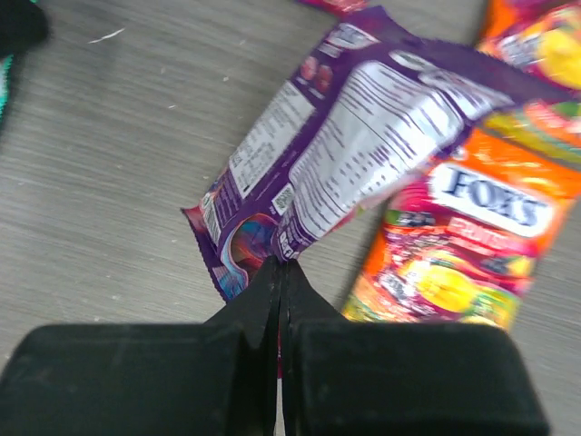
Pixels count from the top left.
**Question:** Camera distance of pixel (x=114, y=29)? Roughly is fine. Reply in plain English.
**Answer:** It's about 0.24 m away.

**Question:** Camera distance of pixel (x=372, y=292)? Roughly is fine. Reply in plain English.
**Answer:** It's about 0.26 m away.

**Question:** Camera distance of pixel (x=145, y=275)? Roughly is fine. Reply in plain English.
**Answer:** It's about 0.27 m away.

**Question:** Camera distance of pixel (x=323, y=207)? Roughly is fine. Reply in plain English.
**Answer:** It's about 0.13 m away.

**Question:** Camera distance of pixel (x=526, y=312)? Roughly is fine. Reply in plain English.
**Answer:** It's about 0.30 m away.

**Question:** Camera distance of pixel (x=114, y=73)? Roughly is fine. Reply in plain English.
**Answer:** It's about 0.24 m away.

